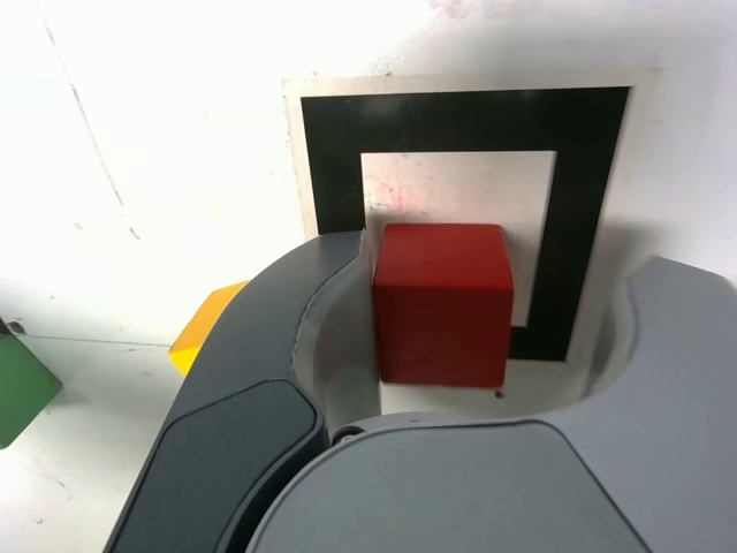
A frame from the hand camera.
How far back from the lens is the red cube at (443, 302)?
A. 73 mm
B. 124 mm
B
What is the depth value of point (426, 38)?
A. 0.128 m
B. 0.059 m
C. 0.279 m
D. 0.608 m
A
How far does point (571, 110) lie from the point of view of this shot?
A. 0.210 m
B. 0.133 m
B
